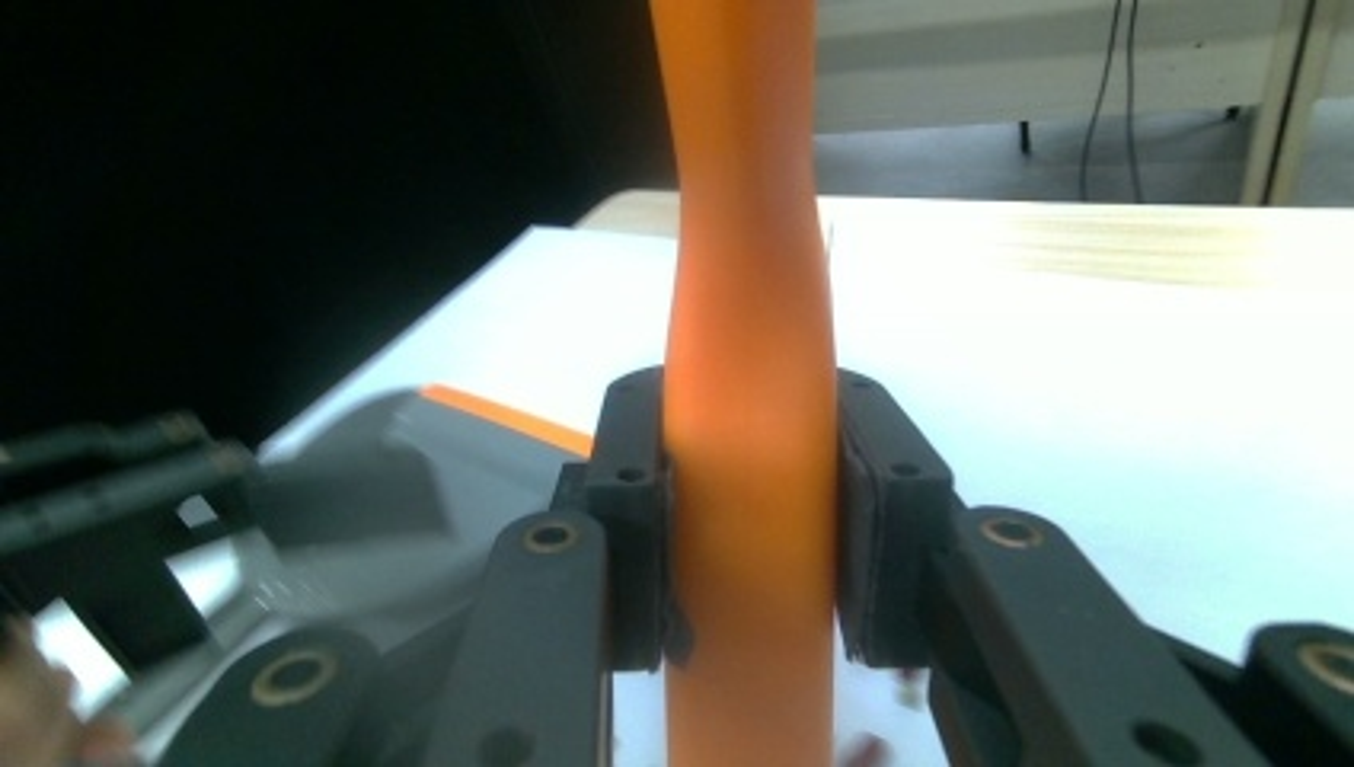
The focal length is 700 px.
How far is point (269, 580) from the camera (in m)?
0.307
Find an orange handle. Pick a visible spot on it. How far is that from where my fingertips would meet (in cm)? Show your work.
Where the fingertips would meet: at (731, 422), depth ≈ 11.2 cm
Orange handle: at (748, 381), depth ≈ 8.2 cm
Forward = object depth - fingertip depth = 8.2 - 11.2 = -3.0 cm
Right of the fingertips ≈ 0.0 cm
Down from the fingertips ≈ -0.7 cm
Straight-line distance = √(forward² + right² + down²) = √((-3.0)² + 0.0² + (-0.7)²) = 3.1 cm
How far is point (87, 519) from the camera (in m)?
0.134
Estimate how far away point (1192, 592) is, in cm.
21.0
